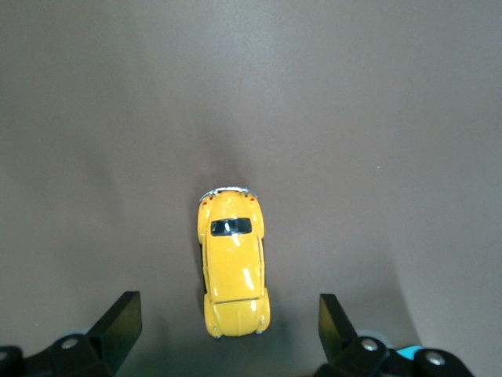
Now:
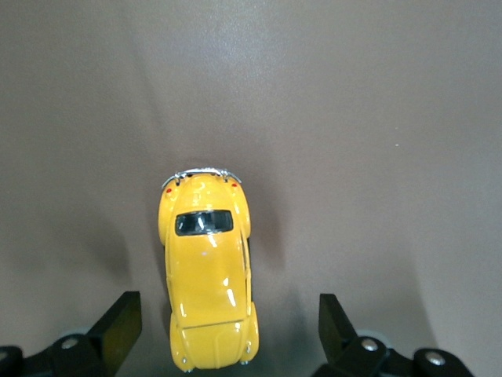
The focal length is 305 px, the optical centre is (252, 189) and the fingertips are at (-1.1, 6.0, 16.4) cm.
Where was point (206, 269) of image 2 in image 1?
[232, 261]
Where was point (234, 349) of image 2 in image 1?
[252, 321]
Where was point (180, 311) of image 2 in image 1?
[213, 291]
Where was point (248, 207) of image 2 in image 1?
[262, 216]
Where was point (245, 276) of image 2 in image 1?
[260, 266]
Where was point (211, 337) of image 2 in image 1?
[235, 310]
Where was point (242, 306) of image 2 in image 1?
[258, 289]
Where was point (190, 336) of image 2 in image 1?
[220, 309]
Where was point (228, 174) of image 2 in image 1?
[248, 191]
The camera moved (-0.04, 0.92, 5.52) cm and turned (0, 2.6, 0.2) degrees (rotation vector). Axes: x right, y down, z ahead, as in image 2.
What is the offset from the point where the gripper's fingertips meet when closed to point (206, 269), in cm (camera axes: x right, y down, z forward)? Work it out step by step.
In image 1: (232, 261)
Lens distortion: small
Corrected for the turn = (232, 261) rotated by (0, -2.6, -0.2) degrees = (218, 261)
Shift in x = 218 - 206 = 12 px
Pixels from centre = 218 - 252 = -34 px
Depth = (focal length · move right - pixels from centre · move ahead) / shift = (305 · (-0.04) - (-34) · 5.52) / 12 = (-12.2 - (-187.68)) / 12 = 175.48 / 12 = 14.6 cm
Right of the camera = (x - centre x) · depth / focal length = (206 - 252) · 14.6 / 305 = -2.2 cm
Down from the camera = (y - centre y) · depth / focal length = (269 - 189) · 14.6 / 305 = 3.8 cm
From the fingertips = (right, down, depth) - fingertips = (-2.2, 3.8, 14.6) - (-1.1, 6.0, 16.4) = (-1.1, -2.2, -1.8) cm
Between the fingers? no
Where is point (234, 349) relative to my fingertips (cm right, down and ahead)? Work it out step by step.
In image 1: (252, 321)
Lens distortion: small
Corrected for the turn = (252, 321) rotated by (0, -2.6, -0.2) degrees = (239, 321)
Shift in y = 321 - 349 = -28 px
Pixels from centre = 321 - 189 = 132 px
Depth = (focal length · move down - pixels from centre · move ahead) / shift = (305 · 0.92 - 132 · 5.52) / (-28) = (280.6 - 728.64) / (-28) = -448.04 / (-28) = 16.0 cm
Right of the camera = (x - centre x) · depth / focal length = (234 - 252) · 16.0 / 305 = -0.9 cm
Down from the camera = (y - centre y) · depth / focal length = (349 - 189) · 16.0 / 305 = 8.4 cm
From the fingertips = (right, down, depth) - fingertips = (-0.9, 8.4, 16.0) - (-1.1, 6.0, 16.4) = (0.2, 2.4, -0.4) cm
Between the fingers? no
